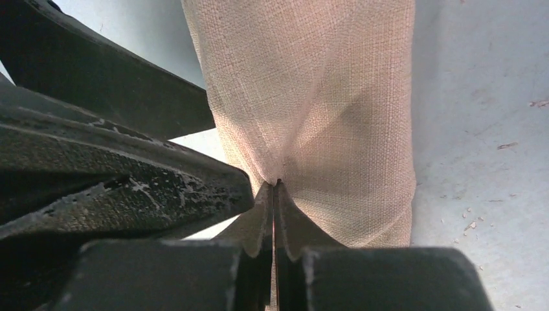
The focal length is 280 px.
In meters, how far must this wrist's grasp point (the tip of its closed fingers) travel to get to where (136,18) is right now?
0.121

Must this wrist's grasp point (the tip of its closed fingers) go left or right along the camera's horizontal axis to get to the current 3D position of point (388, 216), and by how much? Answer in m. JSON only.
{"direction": "right", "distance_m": 0.050}

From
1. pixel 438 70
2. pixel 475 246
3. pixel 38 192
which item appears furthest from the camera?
pixel 475 246

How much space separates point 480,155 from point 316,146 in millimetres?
65

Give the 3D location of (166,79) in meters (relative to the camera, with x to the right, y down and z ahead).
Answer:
(-0.050, -0.034, 0.124)

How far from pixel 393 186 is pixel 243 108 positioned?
71 mm

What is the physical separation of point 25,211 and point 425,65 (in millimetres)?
130

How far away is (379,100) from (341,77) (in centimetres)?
1.8

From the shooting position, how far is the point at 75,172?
0.063 metres

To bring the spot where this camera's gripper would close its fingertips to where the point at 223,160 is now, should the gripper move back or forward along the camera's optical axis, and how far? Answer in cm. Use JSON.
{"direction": "forward", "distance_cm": 2.1}

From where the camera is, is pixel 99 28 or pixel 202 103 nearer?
pixel 202 103

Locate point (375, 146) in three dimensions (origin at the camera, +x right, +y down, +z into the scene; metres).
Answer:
(0.040, -0.004, 0.113)

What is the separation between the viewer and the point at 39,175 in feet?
0.198

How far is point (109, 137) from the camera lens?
2.51 inches

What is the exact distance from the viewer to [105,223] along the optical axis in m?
0.071

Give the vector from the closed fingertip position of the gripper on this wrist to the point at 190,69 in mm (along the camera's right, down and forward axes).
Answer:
(-46, -64, 3)

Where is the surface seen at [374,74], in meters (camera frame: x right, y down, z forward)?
(0.037, -0.031, 0.105)

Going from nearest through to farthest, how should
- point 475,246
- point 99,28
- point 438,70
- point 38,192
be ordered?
1. point 38,192
2. point 438,70
3. point 475,246
4. point 99,28

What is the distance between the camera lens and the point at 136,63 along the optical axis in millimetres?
118

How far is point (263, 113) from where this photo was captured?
118 mm

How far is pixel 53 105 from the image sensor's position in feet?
0.201

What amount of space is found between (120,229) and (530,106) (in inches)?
5.39

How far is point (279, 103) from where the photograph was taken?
4.56 inches

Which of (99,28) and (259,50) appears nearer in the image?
(259,50)

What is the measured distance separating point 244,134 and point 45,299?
0.083m

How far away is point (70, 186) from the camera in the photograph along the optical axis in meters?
0.065

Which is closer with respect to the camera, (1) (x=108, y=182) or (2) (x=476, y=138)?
(1) (x=108, y=182)
